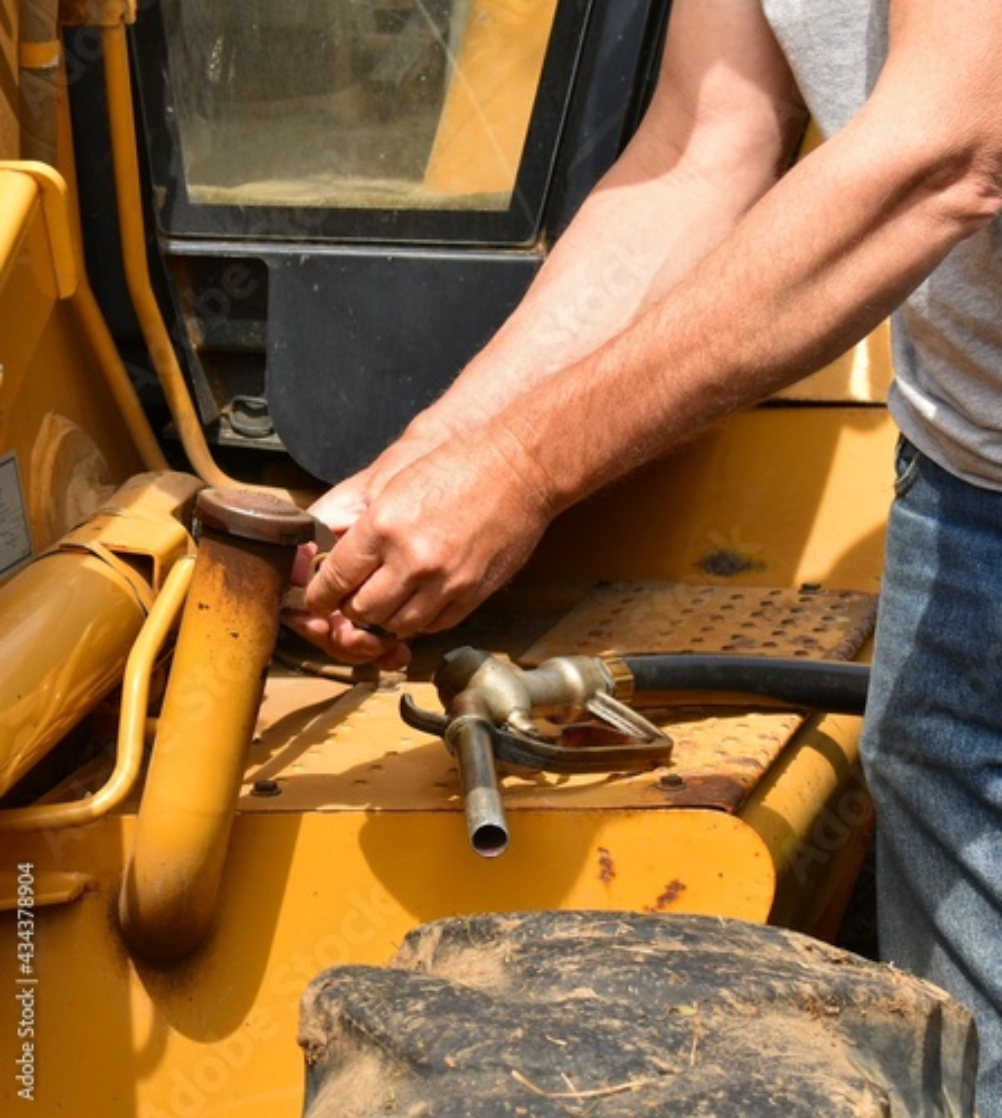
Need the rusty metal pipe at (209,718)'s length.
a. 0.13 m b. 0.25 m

b

